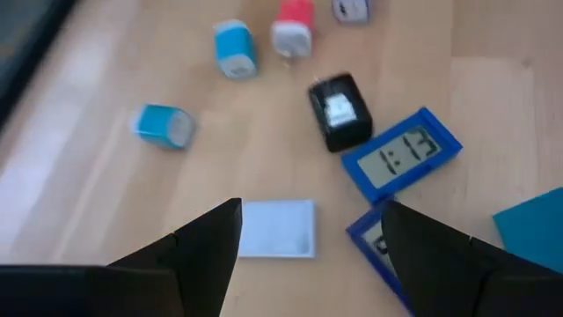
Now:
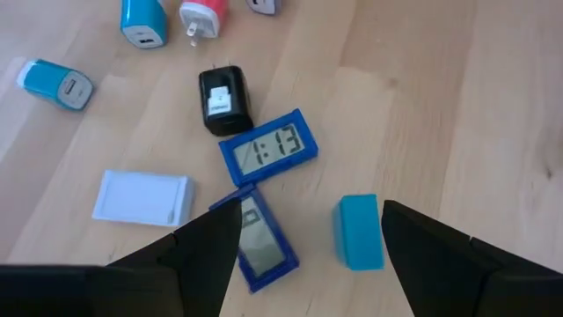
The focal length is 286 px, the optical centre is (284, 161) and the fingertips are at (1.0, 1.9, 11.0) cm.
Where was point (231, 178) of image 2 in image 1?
[363, 194]
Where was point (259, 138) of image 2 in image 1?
[385, 146]
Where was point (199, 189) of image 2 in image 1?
[322, 214]
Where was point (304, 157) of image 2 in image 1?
[446, 158]
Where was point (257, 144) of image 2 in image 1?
[384, 153]
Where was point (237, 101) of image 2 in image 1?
[358, 107]
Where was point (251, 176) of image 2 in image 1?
[385, 189]
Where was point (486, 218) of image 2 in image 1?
out of view
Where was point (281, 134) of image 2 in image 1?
[410, 138]
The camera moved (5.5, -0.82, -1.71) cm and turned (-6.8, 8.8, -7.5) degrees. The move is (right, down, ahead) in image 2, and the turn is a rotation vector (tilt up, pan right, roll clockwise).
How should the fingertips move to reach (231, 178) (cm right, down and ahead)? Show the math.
Match in image 1: (363, 194)
Lens distortion: small
Without the rotation = (363, 194) rotated by (6.8, -8.8, 7.5) degrees = (314, 166)
Shift in x = 314 - 231 = 83 px
Pixels from centre = 314 - 284 = 30 px
Depth = (focal length · move right - pixels from centre · move ahead) / shift = (286 · 5.5 - 30 · (-1.71)) / 83 = (1573 - (-51.3)) / 83 = 1624.3 / 83 = 19.6 cm
Right of the camera = (x - centre x) · depth / focal length = (231 - 284) · 19.6 / 286 = -3.6 cm
Down from the camera = (y - centre y) · depth / focal length = (178 - 161) · 19.6 / 286 = 1.2 cm
Offset = (right, down, depth) - fingertips = (-3.6, 1.2, 19.6) - (1.0, 1.9, 11.0) = (-4.6, -0.7, 8.6) cm
Between the fingers? no
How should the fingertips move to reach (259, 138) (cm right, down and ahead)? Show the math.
Match in image 1: (385, 146)
Lens distortion: small
Without the rotation = (385, 146) rotated by (6.8, -8.8, 7.5) degrees = (342, 123)
Shift in x = 342 - 259 = 83 px
Pixels from centre = 342 - 284 = 58 px
Depth = (focal length · move right - pixels from centre · move ahead) / shift = (286 · 5.5 - 58 · (-1.71)) / 83 = (1573 - (-99.18)) / 83 = 1672.18 / 83 = 20.1 cm
Right of the camera = (x - centre x) · depth / focal length = (259 - 284) · 20.1 / 286 = -1.8 cm
Down from the camera = (y - centre y) · depth / focal length = (138 - 161) · 20.1 / 286 = -1.6 cm
Offset = (right, down, depth) - fingertips = (-1.8, -1.6, 20.1) - (1.0, 1.9, 11.0) = (-2.8, -3.5, 9.1) cm
Between the fingers? no
